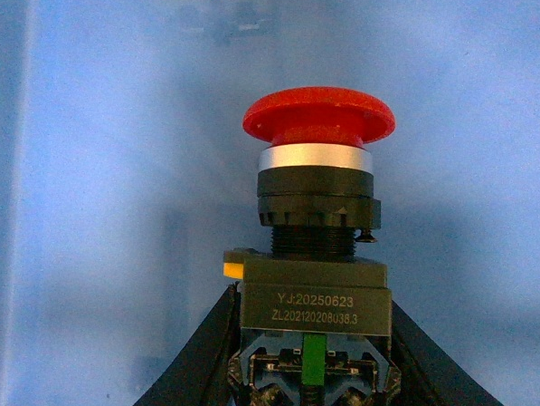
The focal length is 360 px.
Depth to the button at column 317, row 160, please.
A: 31.0 centimeters
B: 15.4 centimeters
C: 62.3 centimeters
D: 7.7 centimeters

D

What depth would a depth sensor at the camera report for pixel column 361, row 211?
A: 3.0 centimeters
B: 4.8 centimeters
C: 7.7 centimeters

C

Camera-to-pixel column 408, row 74 range?
A: 19.8 centimeters
B: 11.5 centimeters
C: 59.0 centimeters
D: 34.2 centimeters

B

So how far away from us is pixel column 265, row 151 in this picture?
A: 3.1 centimeters
B: 1.9 centimeters
C: 8.3 centimeters
D: 5.1 centimeters

C

Depth estimate for pixel column 102, row 111, please.
A: 26.3 centimeters
B: 12.1 centimeters

B

Which one is deeper in the image, pixel column 345, row 226 or pixel column 157, row 192?
A: pixel column 157, row 192
B: pixel column 345, row 226

A

Report the depth value at pixel column 407, row 115.
A: 20.4 centimeters
B: 36.7 centimeters
C: 11.3 centimeters
D: 66.0 centimeters

C

Give me the direct distance from the button at column 317, row 160 to pixel column 265, row 151.
A: 2.7 centimeters
B: 5.5 centimeters
C: 1.3 centimeters

C

